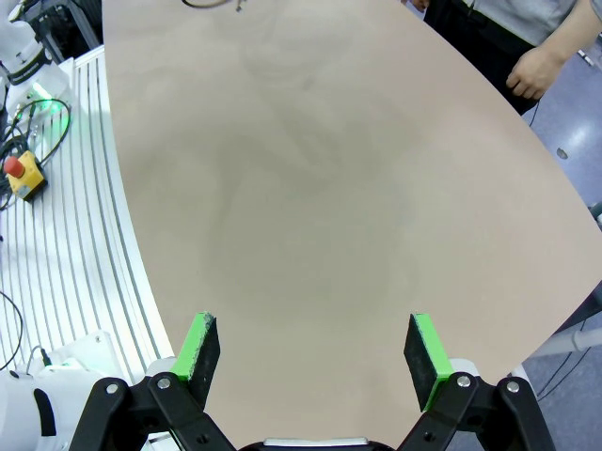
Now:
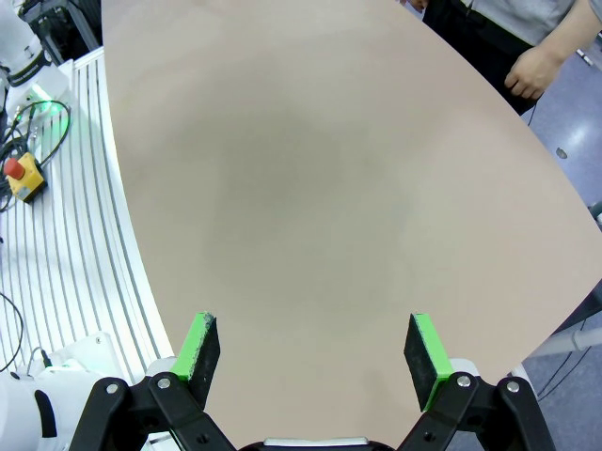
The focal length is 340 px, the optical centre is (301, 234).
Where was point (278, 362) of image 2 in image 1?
[278, 362]
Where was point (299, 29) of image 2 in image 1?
[300, 28]
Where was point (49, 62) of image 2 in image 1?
[49, 60]
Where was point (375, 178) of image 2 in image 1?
[376, 177]
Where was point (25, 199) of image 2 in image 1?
[25, 198]
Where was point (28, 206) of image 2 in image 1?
[28, 204]
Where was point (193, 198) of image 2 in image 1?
[193, 197]
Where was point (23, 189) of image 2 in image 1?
[23, 187]
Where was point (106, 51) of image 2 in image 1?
[106, 50]
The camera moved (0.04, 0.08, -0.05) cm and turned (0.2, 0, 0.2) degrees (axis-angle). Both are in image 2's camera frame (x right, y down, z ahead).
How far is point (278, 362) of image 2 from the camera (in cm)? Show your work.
Match in image 1: (278, 362)
Lens distortion: small
Without the rotation = (278, 362) rotated by (-0.2, 0, -0.2) degrees = (278, 363)
Shift in y = 363 - 362 = 1 px, too small to triangulate
Depth ≈ 33.6 cm
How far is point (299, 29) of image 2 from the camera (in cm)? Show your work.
Match in image 1: (300, 28)
Lens distortion: too large to triangulate
Depth ≈ 53.4 cm
